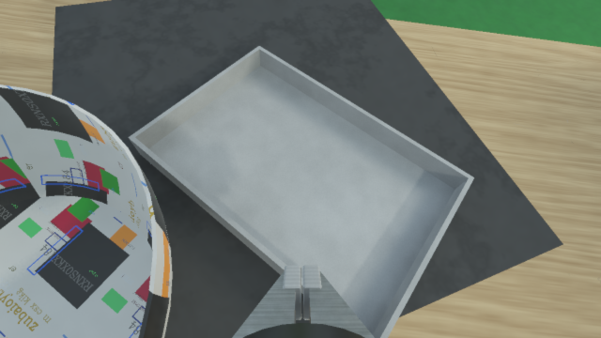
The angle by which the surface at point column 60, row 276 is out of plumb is 90 degrees.
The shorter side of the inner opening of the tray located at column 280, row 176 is 132 mm.
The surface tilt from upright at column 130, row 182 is 17 degrees.
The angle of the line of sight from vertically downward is 30 degrees.
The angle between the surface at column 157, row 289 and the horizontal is 89 degrees.
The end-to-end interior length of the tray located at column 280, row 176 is 205 mm.
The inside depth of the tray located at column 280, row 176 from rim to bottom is 19 mm.
